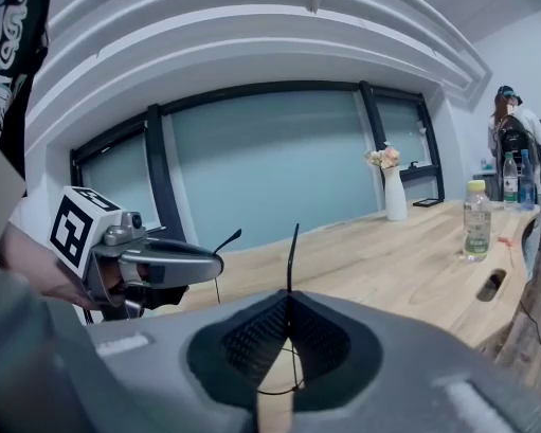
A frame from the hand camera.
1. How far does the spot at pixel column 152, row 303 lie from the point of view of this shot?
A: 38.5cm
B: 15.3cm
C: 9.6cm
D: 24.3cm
B: 15.3cm
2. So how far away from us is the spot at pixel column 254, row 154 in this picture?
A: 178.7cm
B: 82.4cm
B: 82.4cm
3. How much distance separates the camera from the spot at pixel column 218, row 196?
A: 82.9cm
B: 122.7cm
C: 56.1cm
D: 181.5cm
A: 82.9cm
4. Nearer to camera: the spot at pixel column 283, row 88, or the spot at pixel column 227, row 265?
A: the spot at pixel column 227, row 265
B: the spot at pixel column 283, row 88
A: the spot at pixel column 227, row 265
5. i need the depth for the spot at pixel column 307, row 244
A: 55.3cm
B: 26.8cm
A: 55.3cm
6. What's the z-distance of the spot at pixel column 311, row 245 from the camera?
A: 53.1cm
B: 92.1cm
A: 53.1cm
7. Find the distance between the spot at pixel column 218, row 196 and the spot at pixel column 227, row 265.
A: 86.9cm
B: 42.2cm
B: 42.2cm
